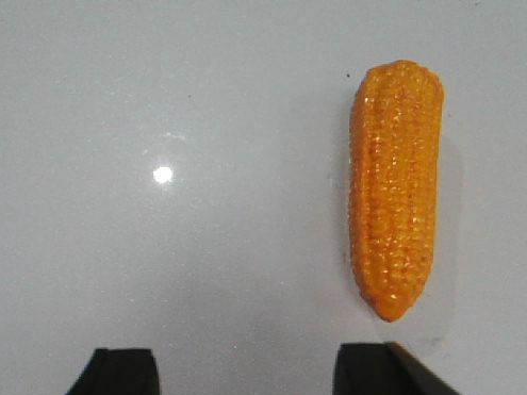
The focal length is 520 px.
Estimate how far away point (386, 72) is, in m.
0.276
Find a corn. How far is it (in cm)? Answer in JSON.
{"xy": [399, 96], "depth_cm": 26.7}
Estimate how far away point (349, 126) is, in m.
0.285
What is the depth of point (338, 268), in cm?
28.3
